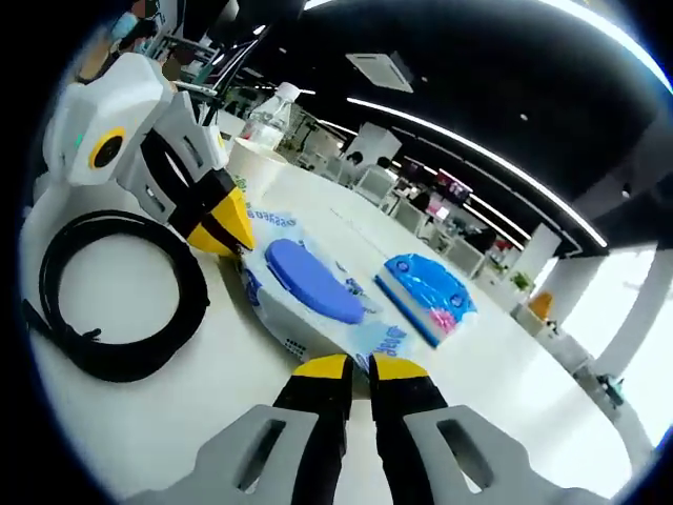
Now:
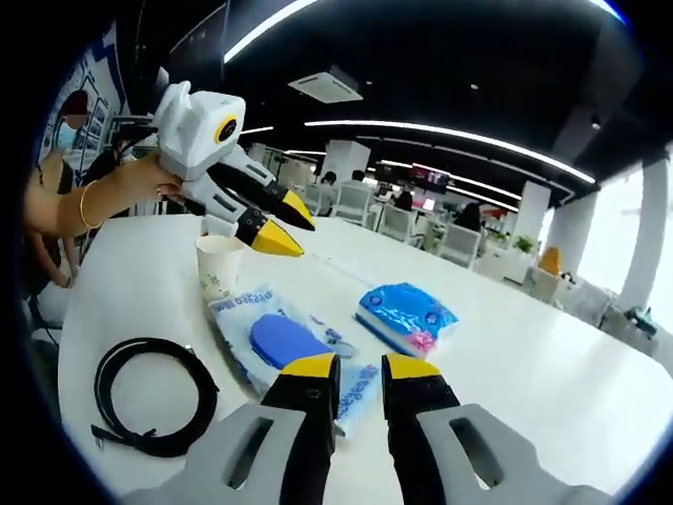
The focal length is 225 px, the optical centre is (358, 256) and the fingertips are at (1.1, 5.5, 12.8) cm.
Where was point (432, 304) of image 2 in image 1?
[460, 287]
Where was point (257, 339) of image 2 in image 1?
[275, 257]
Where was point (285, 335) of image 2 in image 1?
[305, 266]
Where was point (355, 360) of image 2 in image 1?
[380, 316]
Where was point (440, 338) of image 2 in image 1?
[463, 322]
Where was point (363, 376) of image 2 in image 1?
[391, 334]
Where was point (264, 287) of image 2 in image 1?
[287, 214]
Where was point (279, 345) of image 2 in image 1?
[299, 273]
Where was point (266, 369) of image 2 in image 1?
[282, 292]
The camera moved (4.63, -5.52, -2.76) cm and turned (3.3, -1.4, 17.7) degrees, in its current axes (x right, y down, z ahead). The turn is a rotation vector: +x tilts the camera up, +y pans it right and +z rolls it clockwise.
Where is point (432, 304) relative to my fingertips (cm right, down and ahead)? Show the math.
In image 1: (460, 287)
Lens distortion: too large to triangulate
Depth ≈ 30.2 cm
Right of the camera ≈ 10.5 cm
Down from the camera ≈ 6.8 cm
Offset = (right, down, depth) - fingertips = (10.5, 6.8, 30.2) - (1.1, 5.5, 12.8) = (9.4, 1.3, 17.4) cm
If I closed now, would that point be between the fingertips? no
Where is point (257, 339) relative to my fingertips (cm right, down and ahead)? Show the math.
In image 1: (275, 257)
Lens distortion: too large to triangulate
Depth ≈ 20.2 cm
Right of the camera ≈ -10.4 cm
Down from the camera ≈ 8.4 cm
Offset = (right, down, depth) - fingertips = (-10.4, 8.4, 20.2) - (1.1, 5.5, 12.8) = (-11.5, 2.9, 7.4) cm
If I closed now, would that point be between the fingertips? no
